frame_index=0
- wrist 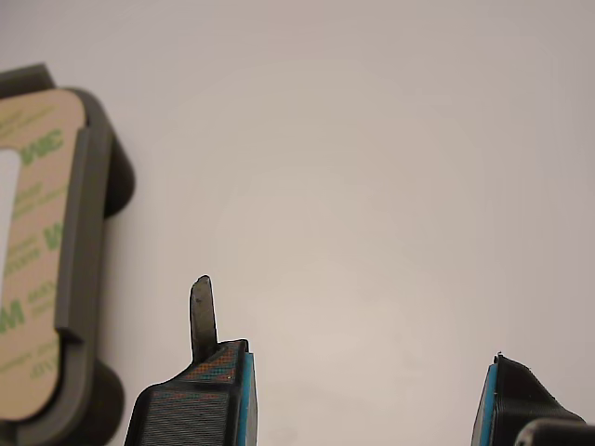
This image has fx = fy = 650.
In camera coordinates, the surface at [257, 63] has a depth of 36.1 cm.
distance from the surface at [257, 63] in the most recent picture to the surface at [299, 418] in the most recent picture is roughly 20.2 cm
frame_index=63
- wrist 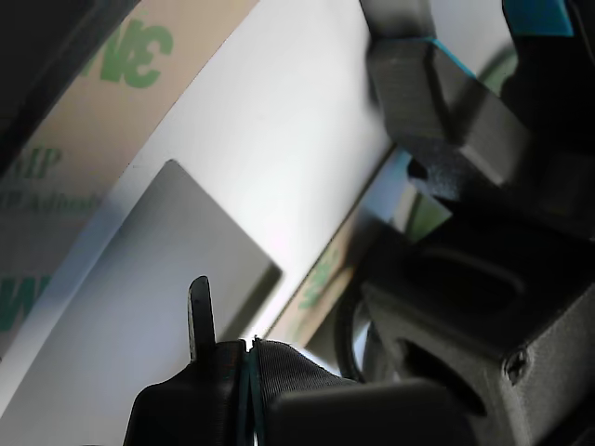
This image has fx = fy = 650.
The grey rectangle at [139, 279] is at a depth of 14.3 cm.
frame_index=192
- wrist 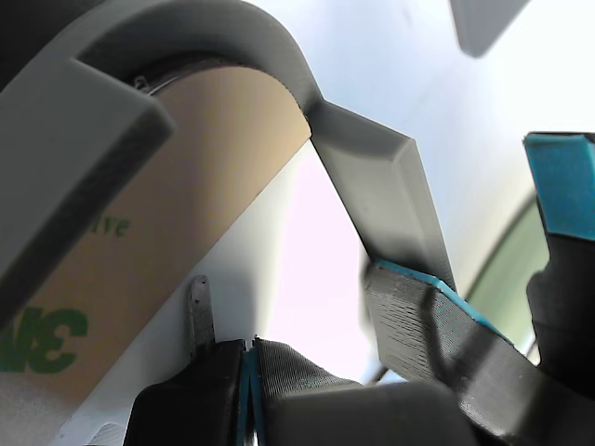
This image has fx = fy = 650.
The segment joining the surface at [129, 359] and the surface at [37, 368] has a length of 2.1 cm.
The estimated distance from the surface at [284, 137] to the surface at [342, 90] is 17.7 cm.
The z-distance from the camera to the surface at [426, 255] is 13.7 cm.
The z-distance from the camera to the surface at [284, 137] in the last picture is 10.9 cm.
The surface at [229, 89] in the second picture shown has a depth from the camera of 13.6 cm.
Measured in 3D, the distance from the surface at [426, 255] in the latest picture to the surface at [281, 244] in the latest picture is 3.3 cm.
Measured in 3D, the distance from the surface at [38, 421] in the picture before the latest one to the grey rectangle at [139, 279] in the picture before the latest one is 4.4 cm.
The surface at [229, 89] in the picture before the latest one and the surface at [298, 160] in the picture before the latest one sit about 4.3 cm from each other.
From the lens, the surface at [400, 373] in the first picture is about 28.4 cm away.
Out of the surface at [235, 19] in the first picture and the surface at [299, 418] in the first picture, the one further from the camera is the surface at [235, 19] in the first picture.
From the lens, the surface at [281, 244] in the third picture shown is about 12.5 cm away.
